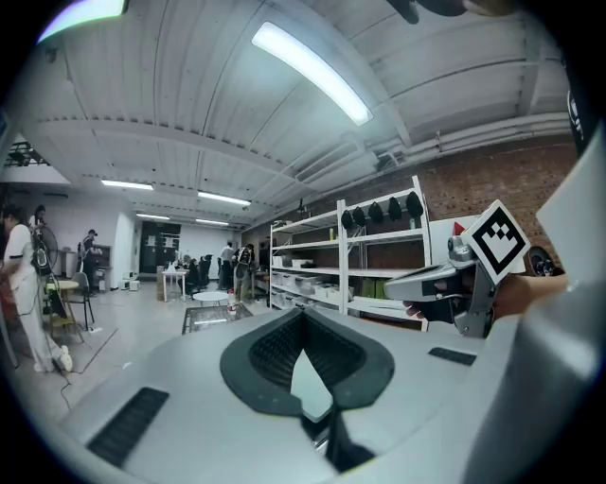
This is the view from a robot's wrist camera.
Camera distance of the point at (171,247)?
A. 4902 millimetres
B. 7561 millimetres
A
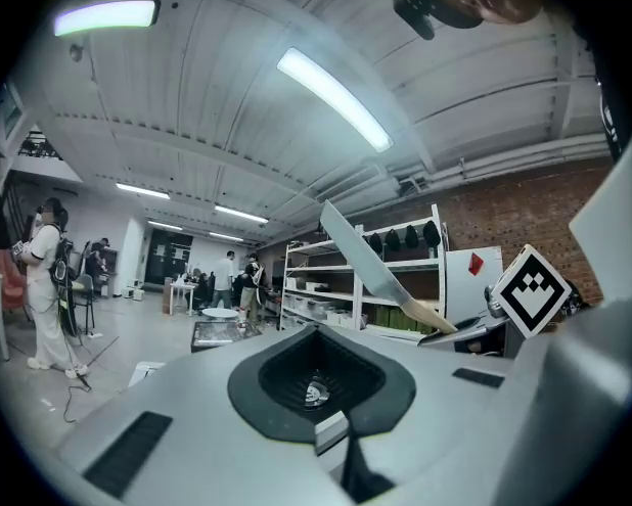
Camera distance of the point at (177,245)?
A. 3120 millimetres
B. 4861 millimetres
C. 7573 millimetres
B
